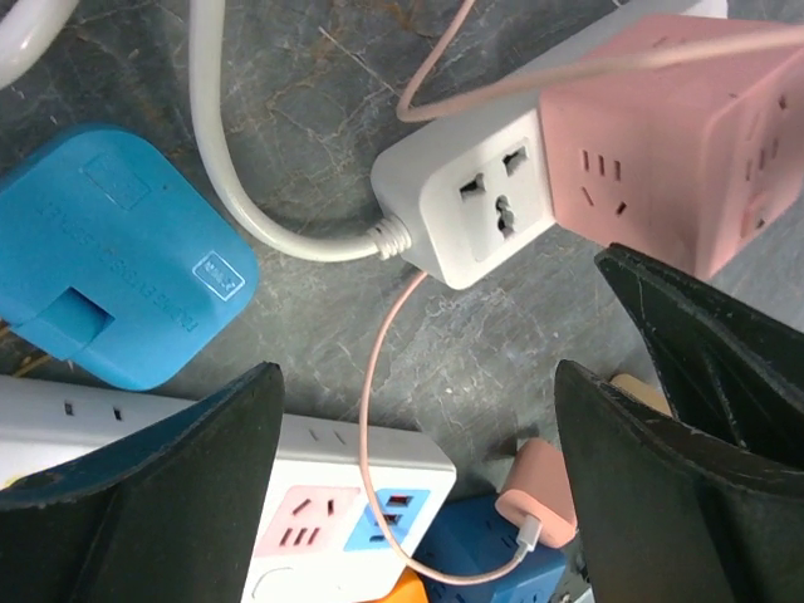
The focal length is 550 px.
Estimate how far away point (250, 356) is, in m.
0.197
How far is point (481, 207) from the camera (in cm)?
18.7
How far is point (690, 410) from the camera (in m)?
0.159
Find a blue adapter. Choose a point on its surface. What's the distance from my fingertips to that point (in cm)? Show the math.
Where the fingertips would meet: pixel (415, 371), depth ~ 14.9 cm
Blue adapter: pixel (96, 258), depth ~ 13.7 cm
Ahead = object depth - fingertip depth = 13.7 - 14.9 = -1.2 cm
Right of the fingertips ~ -8.1 cm
Down from the fingertips ~ -3.0 cm
Straight-line distance = sqrt(ahead**2 + right**2 + down**2) = sqrt((-1.2)**2 + (-8.1)**2 + (-3.0)**2) = 8.7 cm
